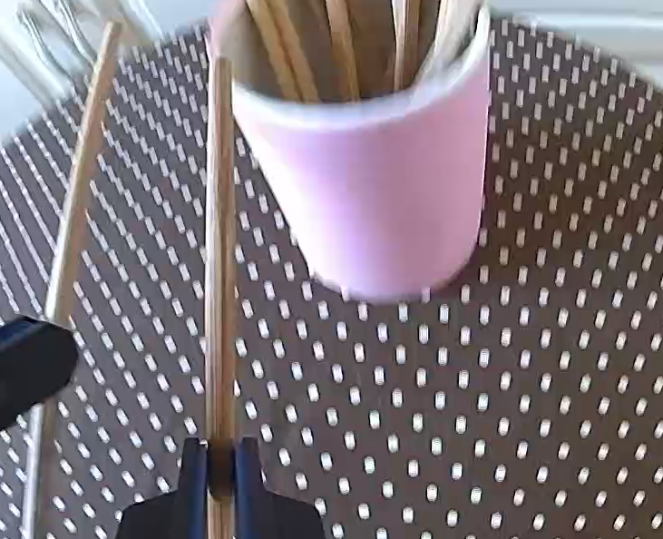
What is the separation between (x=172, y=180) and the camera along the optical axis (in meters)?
0.271

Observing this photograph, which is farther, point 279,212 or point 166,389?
point 279,212

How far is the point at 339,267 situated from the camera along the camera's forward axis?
21.2 cm

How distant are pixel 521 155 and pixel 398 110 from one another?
12.0 centimetres

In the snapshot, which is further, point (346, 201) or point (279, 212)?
point (279, 212)

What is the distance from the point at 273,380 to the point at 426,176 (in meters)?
0.102

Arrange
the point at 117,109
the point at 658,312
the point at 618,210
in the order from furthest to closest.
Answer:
the point at 117,109 > the point at 618,210 > the point at 658,312

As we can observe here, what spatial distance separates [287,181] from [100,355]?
126 mm

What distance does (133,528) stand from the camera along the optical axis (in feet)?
0.276

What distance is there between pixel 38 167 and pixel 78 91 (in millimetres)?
60

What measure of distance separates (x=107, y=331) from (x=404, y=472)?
0.475 ft

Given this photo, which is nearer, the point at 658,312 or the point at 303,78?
the point at 303,78

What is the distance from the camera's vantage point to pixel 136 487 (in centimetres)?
20.5

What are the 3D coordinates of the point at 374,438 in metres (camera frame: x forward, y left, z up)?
(0.200, -0.017, -0.062)

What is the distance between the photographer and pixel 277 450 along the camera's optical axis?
0.204 metres

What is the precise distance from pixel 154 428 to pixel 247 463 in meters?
0.124

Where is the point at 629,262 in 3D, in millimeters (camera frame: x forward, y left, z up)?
(211, -126, 5)

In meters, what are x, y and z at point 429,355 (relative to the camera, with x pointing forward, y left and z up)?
(0.211, -0.038, -0.032)

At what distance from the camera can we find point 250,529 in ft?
0.292

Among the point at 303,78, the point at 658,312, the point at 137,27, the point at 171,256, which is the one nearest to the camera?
the point at 303,78

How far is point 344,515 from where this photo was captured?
18.9cm

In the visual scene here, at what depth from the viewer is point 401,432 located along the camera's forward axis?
0.200 meters

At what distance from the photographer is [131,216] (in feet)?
0.873
